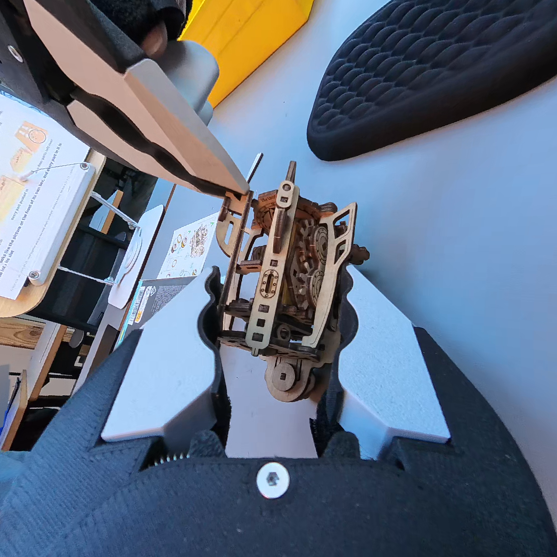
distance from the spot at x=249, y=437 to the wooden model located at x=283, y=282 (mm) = 131
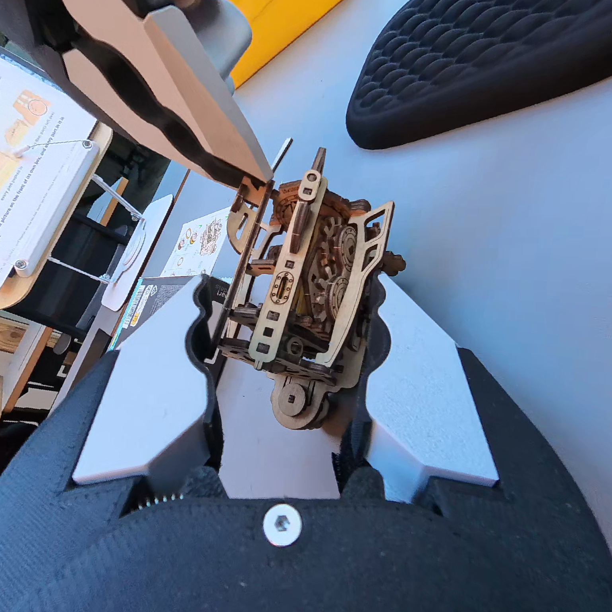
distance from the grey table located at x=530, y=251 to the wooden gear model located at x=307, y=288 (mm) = 92
